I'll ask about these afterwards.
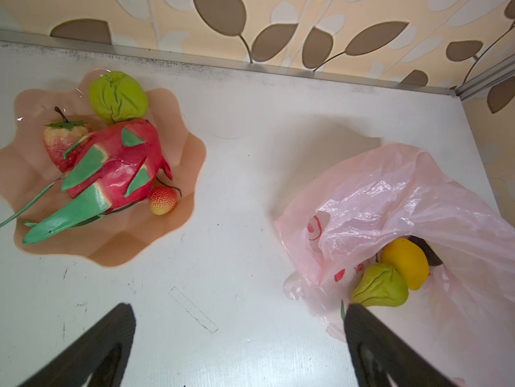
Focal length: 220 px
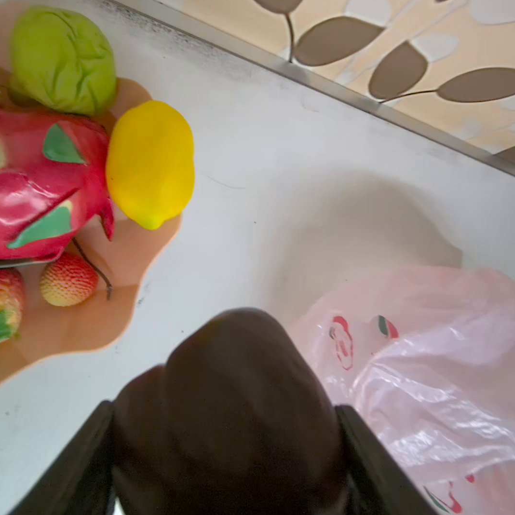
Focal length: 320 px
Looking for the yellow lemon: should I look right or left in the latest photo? left
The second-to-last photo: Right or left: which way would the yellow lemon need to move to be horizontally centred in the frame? left
